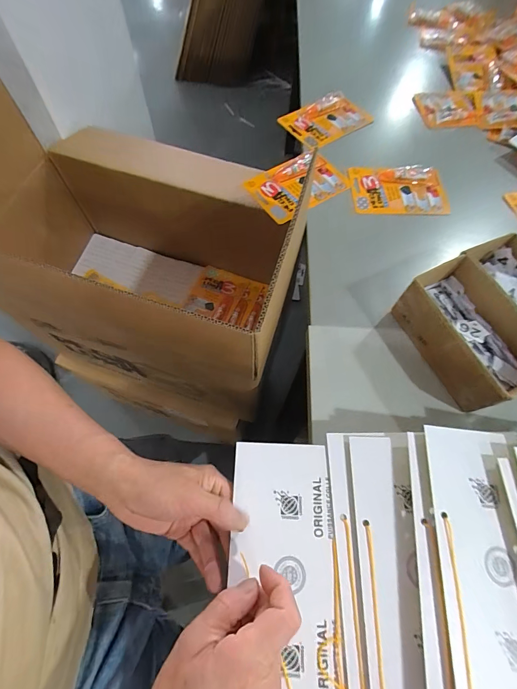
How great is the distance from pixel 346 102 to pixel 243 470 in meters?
0.639

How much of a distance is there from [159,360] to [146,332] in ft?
0.360

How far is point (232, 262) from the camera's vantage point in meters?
0.717

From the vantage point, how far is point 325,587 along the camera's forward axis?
28.5cm

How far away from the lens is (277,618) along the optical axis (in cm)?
21.7

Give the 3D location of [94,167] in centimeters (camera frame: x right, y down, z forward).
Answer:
(-28.6, -30.9, 57.5)

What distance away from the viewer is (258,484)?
32.0cm

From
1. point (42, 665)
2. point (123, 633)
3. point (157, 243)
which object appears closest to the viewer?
point (42, 665)

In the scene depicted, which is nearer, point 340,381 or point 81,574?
point 81,574

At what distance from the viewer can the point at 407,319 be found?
43.0 centimetres

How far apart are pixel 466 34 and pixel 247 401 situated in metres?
0.939

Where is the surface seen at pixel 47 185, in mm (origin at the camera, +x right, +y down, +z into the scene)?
(-376, -284, 587)

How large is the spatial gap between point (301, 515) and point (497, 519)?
171mm

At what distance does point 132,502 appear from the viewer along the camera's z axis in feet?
0.956

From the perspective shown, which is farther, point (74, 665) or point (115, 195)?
point (115, 195)

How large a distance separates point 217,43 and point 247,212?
42.96 inches

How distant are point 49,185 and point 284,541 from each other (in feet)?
2.223

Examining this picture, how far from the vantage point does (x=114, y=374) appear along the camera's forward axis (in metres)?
0.748

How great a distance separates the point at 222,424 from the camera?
80.6 cm

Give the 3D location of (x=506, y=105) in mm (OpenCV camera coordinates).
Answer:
(460, -442, 610)

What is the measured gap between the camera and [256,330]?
1.054 ft

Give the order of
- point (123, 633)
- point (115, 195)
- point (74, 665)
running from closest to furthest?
point (74, 665)
point (123, 633)
point (115, 195)
